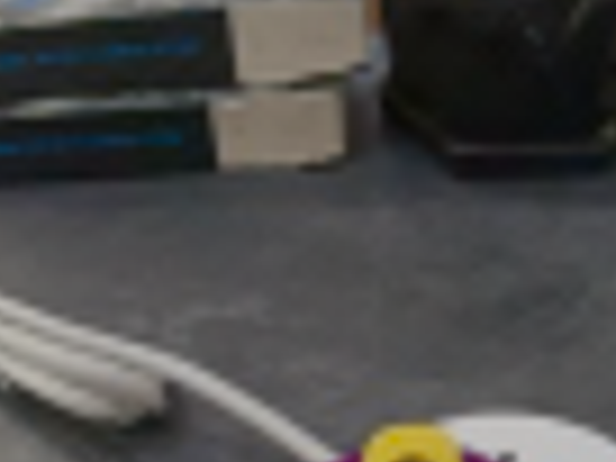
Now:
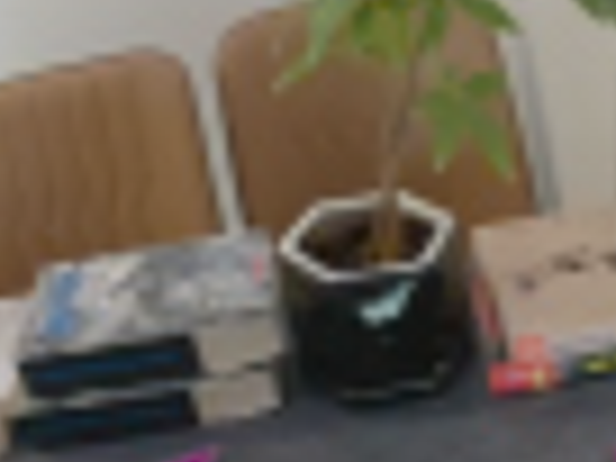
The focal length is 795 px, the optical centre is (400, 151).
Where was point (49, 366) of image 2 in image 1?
[0, 46]
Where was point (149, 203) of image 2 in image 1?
out of view
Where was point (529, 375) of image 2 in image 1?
out of view
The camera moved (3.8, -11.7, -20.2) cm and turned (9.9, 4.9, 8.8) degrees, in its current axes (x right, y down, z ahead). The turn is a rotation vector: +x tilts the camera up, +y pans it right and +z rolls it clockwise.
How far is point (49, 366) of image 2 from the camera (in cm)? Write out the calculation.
Same point in image 1: (0, 46)
Lens distortion: too large to triangulate
Depth ≈ 52.7 cm
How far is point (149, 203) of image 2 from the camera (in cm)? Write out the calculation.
Same point in image 1: out of view, so can't triangulate
Depth ≈ 104.4 cm
